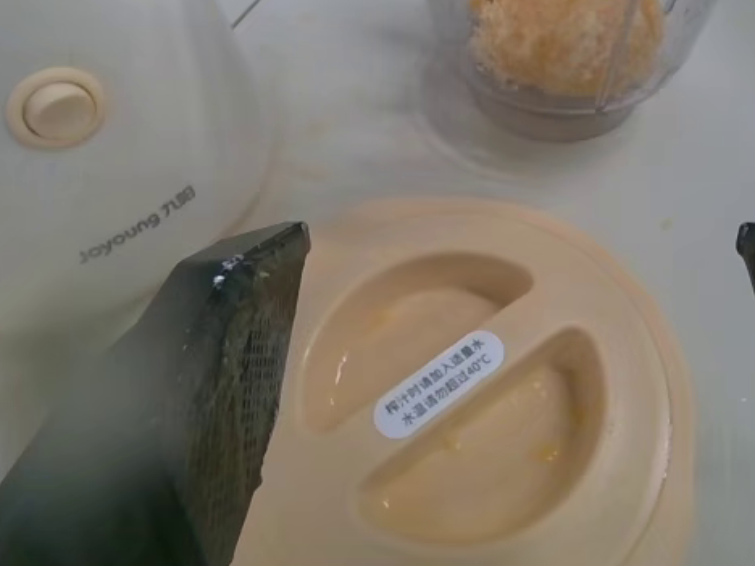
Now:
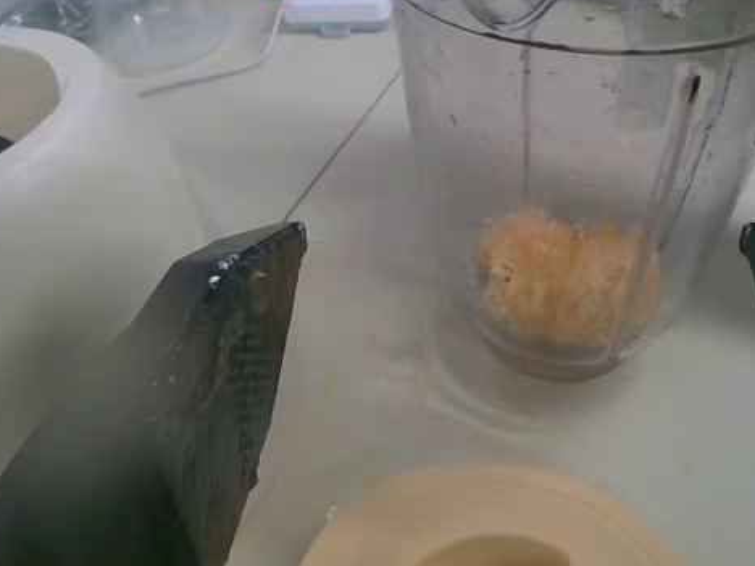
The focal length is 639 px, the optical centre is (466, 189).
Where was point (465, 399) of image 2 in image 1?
[450, 151]
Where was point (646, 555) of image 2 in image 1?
[609, 281]
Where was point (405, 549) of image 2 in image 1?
[375, 260]
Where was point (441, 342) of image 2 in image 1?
[430, 101]
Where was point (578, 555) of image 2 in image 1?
[543, 276]
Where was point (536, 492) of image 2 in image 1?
[509, 223]
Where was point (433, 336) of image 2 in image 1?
[423, 95]
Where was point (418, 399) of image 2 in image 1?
[403, 149]
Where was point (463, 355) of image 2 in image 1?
[452, 113]
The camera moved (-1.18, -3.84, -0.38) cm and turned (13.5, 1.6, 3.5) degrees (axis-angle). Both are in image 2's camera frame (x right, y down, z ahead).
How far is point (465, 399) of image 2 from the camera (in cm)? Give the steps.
In image 1: (450, 151)
Lens distortion: small
With the camera's turn undone = (450, 151) rotated by (-13.5, -1.6, -3.5) degrees = (434, 304)
Disparity in y = 304 - 399 = -95 px
Pixels from centre = 304 - 189 = 115 px
Depth = (focal length × move down - pixels from centre × move ahead) / disparity = (639 × (-3.84) - 115 × (-0.38)) / (-95) = (-2453.76 - (-43.7)) / (-95) = -2410.06 / (-95) = 25.4 cm
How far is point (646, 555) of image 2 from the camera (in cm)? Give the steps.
In image 1: (609, 281)
Lens distortion: too large to triangulate
Estimated depth ≈ 18.2 cm
